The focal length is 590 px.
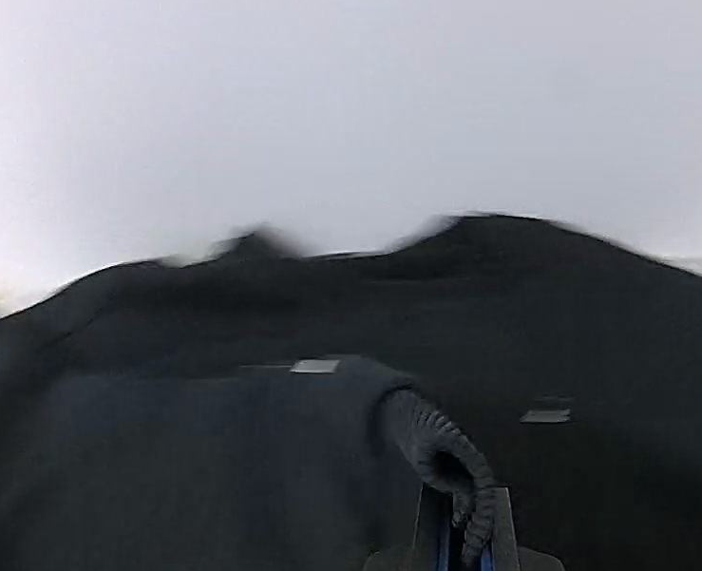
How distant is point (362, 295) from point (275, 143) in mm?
158

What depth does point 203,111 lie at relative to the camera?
406 mm

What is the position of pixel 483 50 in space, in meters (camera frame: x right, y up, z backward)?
(0.076, 0.147, -0.336)

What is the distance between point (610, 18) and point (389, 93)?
14.7 cm

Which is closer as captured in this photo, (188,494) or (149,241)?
(188,494)

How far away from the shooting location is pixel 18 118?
44.2 centimetres

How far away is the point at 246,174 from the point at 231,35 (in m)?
0.105

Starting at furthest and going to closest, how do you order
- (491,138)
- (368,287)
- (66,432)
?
(491,138)
(368,287)
(66,432)

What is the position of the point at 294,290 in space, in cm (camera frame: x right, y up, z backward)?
(-3.0, -0.2, -31.8)

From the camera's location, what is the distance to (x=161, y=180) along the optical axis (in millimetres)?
448

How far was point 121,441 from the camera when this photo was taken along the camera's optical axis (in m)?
0.247

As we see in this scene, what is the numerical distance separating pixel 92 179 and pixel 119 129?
0.058 m

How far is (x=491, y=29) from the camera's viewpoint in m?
0.328

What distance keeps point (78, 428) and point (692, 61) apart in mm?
402

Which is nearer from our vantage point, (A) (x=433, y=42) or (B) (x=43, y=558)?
(B) (x=43, y=558)

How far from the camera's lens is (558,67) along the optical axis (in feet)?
1.083

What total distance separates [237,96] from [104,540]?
11.66 inches

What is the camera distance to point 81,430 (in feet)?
0.855

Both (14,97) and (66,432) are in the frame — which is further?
(14,97)

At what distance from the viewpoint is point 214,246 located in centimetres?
47.5

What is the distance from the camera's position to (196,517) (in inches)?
8.04

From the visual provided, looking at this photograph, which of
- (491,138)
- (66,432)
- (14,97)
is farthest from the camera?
(14,97)

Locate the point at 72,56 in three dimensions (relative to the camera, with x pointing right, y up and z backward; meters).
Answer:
(-0.223, 0.180, -0.398)
